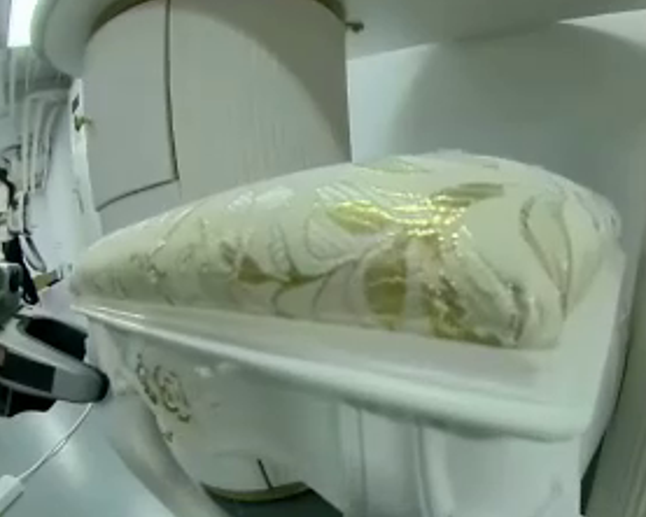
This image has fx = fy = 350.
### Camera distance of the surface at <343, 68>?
585 millimetres

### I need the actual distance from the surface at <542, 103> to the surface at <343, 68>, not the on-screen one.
338 millimetres

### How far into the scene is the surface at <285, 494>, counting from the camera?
516 millimetres

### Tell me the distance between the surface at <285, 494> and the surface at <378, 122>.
782 millimetres

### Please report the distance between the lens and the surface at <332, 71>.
551 millimetres

